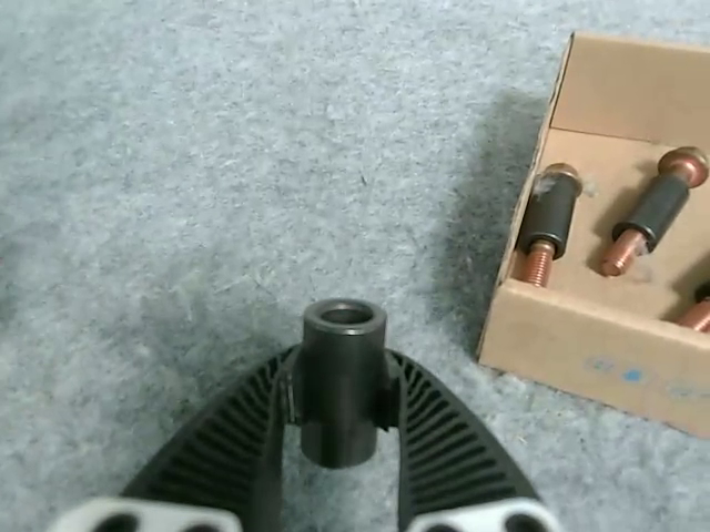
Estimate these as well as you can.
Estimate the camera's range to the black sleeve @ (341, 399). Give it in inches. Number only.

4.5

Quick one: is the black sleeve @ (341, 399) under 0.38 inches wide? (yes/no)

no

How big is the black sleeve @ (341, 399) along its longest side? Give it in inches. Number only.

1.6

